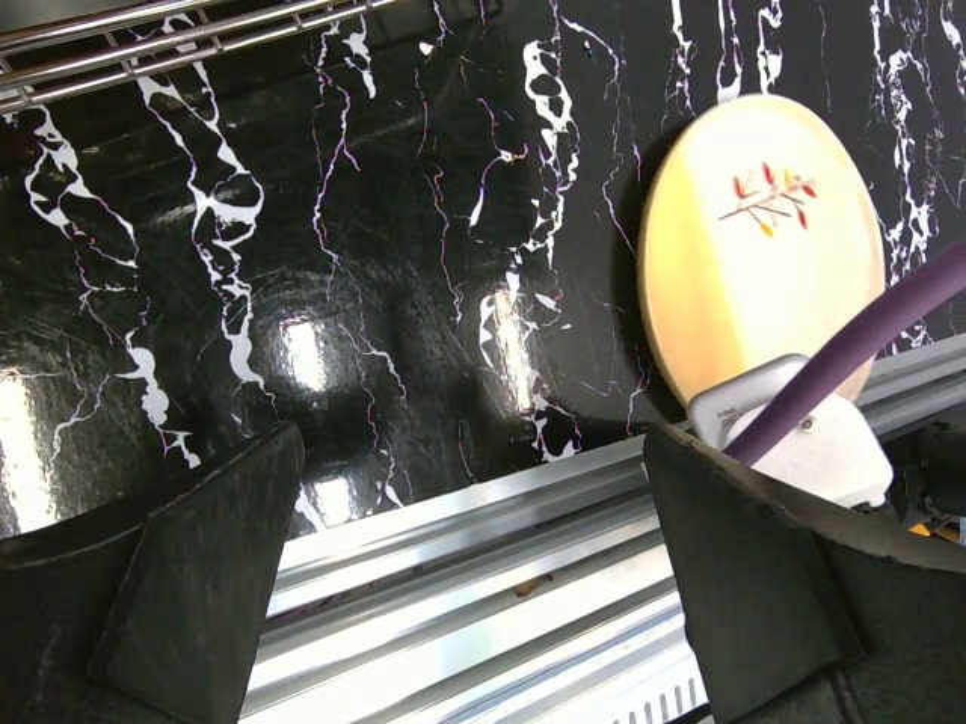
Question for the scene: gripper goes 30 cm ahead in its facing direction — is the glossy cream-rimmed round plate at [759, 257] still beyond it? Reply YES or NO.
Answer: NO.
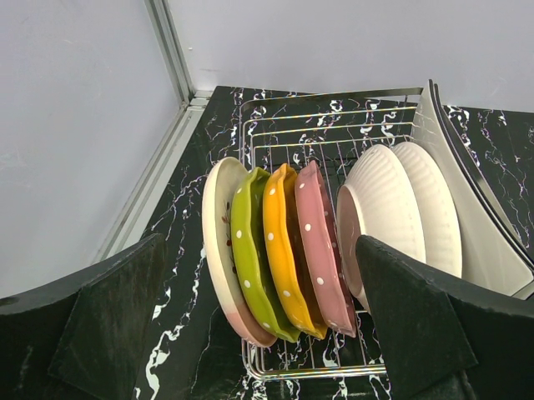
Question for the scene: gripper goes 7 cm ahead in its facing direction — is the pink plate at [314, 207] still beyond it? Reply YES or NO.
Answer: YES.
